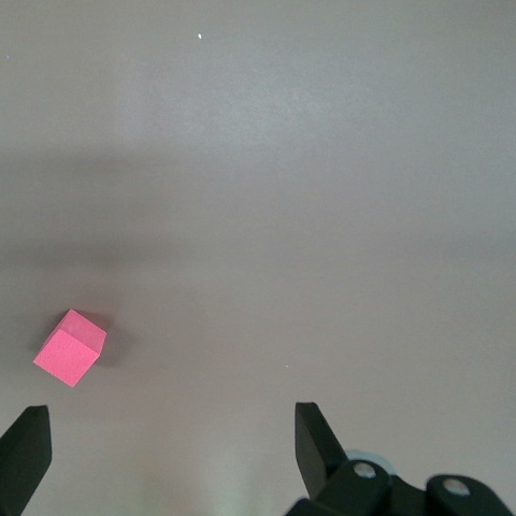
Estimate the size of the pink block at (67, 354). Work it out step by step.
Real size ~ 7.8 cm
Opposite edges: (54, 375), (89, 322)
Size in pixels = sqrt((89 - 54)**2 + (375 - 322)**2) = 64 px
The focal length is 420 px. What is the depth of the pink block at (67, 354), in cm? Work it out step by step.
Depth = focal length * real size / size in pixels = 420 * 7.8 / 64 = 51.2 cm
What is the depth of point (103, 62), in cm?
47.8
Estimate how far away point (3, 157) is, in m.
0.501
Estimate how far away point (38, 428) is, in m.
0.138
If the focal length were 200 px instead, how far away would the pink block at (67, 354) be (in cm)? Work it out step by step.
Depth = focal length * real size / size in pixels = 200 * 7.8 / 64 = 24.4 cm
